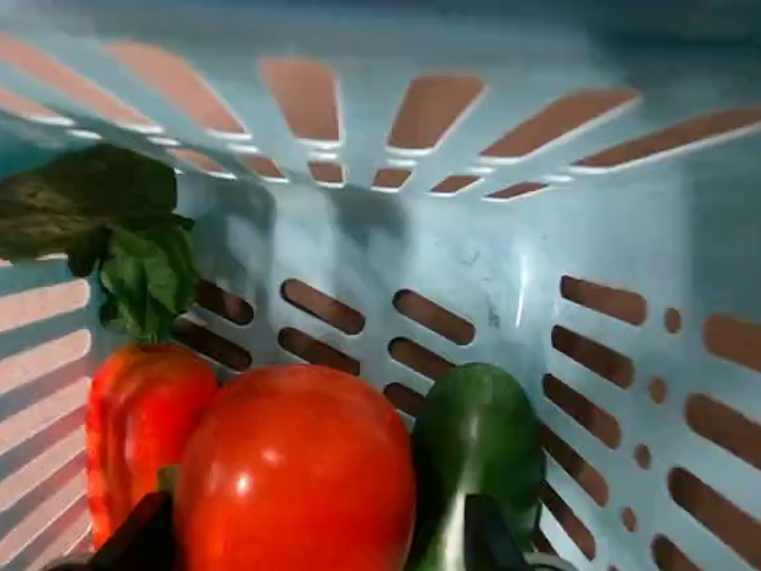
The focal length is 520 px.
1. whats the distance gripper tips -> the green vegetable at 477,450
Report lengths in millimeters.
I estimate 51 mm.
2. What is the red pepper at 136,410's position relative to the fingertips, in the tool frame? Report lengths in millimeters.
You'd move 56 mm to the left, 28 mm up and 1 mm forward.
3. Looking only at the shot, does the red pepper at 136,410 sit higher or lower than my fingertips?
The red pepper at 136,410 is higher in the shot.
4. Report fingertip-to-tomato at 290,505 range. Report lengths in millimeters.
32 mm.
